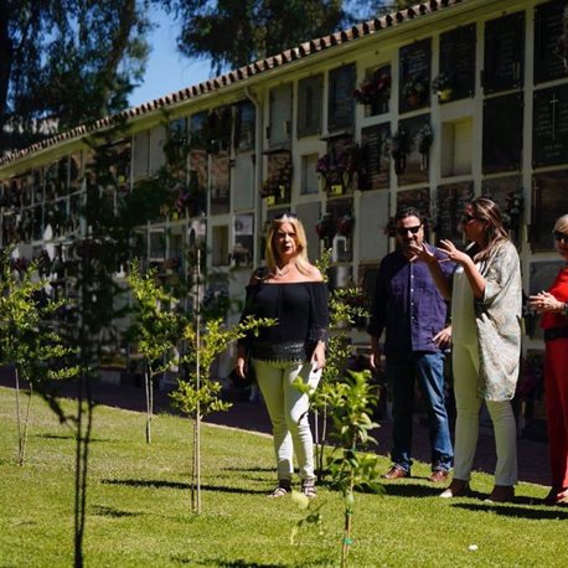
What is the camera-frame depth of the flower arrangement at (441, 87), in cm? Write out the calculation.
Edges: (442, 72), (442, 102)
Actual size across the line of sight ≈ 36.4 cm
Apparent size = 102 - 72 = 30 px
Focal length ≈ 1300 px
Depth = focal length * actual size / apparent size = 1300 * 36.4 / 30 = 1577.3 cm
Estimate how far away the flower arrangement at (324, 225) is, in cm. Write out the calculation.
Edges: (326, 213), (326, 240)
Actual size across the line of sight ≈ 37.8 cm
Apparent size = 240 - 213 = 27 px
Depth = focal length * actual size / apparent size = 1300 * 37.8 / 27 = 1820.0 cm
